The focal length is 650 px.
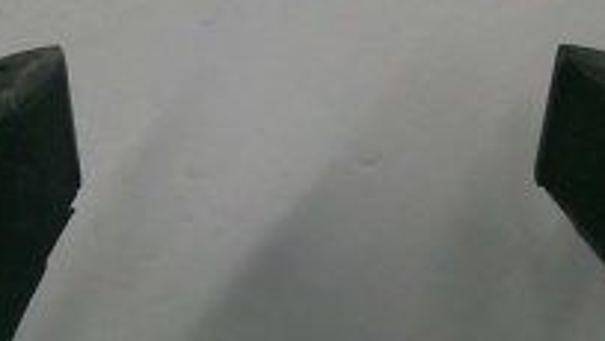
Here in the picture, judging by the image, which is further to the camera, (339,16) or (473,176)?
(339,16)

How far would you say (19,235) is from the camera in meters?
0.085

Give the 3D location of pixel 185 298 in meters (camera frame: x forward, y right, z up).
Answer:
(0.125, -0.023, -0.024)

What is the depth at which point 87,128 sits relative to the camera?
14.9 cm

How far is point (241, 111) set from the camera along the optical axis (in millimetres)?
140

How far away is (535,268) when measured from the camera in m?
0.112

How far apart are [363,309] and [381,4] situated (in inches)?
2.68

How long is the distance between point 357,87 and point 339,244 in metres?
0.034

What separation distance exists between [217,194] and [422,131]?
4.3cm

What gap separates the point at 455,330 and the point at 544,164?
0.107ft

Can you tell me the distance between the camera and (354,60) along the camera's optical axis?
0.456ft

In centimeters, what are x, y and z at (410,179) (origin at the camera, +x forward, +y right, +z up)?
(12.4, 2.1, -0.2)

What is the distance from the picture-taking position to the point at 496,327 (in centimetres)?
11.0

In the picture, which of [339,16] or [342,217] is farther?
[339,16]

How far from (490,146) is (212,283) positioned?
0.059 meters

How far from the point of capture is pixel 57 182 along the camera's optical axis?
99 millimetres

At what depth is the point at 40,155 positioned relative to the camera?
0.092 metres

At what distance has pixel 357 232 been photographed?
0.122 m

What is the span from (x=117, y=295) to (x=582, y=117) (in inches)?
3.57

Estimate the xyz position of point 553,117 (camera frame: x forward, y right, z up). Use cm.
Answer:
(9.7, 3.7, 0.8)

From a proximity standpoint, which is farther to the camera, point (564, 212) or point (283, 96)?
point (283, 96)
